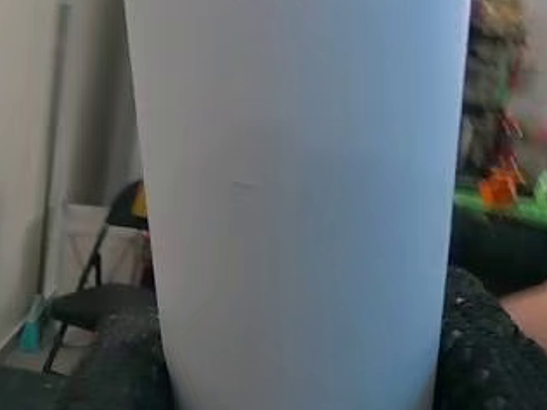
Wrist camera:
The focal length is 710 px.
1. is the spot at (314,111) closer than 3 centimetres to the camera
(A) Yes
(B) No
B
